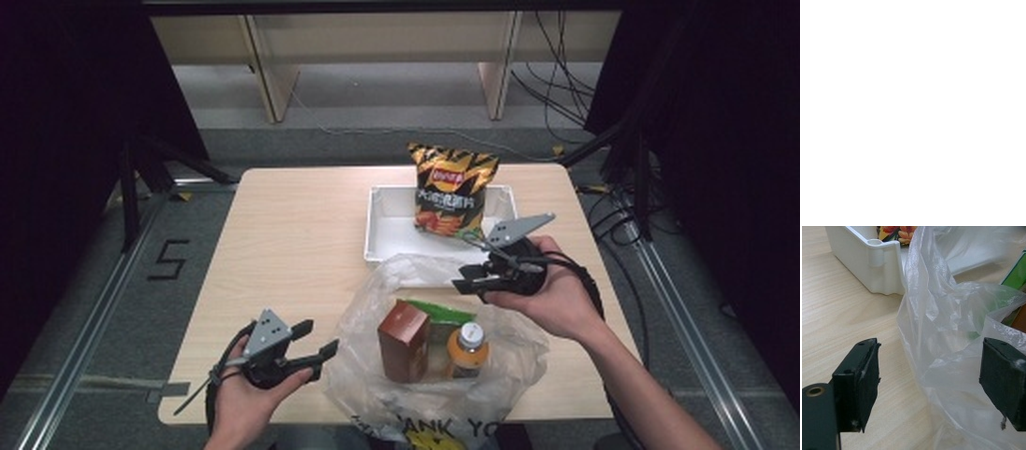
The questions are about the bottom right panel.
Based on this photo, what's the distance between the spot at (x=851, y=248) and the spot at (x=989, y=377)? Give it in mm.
about 241 millimetres
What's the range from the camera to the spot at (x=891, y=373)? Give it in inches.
about 8.0 inches
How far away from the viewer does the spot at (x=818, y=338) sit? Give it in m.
about 0.224 metres
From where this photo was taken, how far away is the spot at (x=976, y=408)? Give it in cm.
about 17.7 centimetres
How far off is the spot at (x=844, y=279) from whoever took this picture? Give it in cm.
about 30.8 centimetres
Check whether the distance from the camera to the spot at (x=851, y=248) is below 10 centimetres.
no
